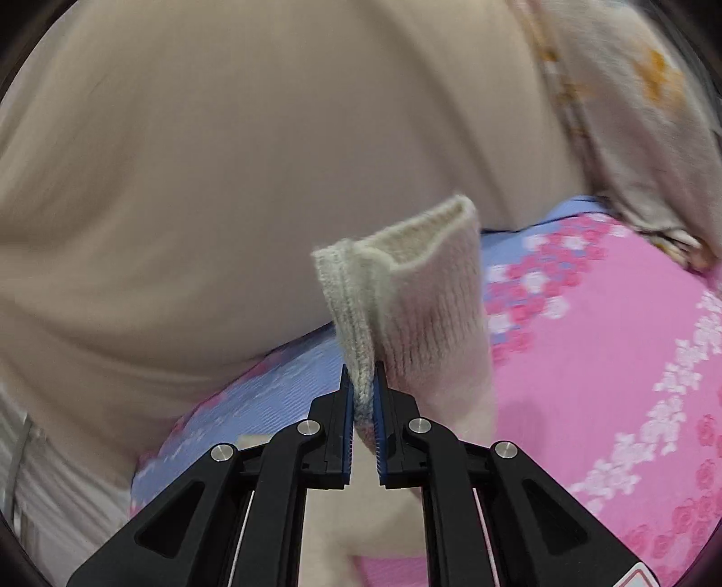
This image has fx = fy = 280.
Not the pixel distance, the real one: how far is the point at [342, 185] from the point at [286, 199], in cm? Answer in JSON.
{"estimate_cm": 8.4}

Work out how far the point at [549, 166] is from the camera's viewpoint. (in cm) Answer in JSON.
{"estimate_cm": 37.1}

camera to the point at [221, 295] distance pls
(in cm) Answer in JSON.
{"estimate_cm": 42.1}

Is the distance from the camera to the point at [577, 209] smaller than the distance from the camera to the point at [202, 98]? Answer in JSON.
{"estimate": false}

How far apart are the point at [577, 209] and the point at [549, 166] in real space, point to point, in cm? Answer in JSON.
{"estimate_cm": 9.5}

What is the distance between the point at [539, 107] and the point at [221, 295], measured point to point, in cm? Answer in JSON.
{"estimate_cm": 61.3}

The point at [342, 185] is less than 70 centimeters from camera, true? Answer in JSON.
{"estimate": true}

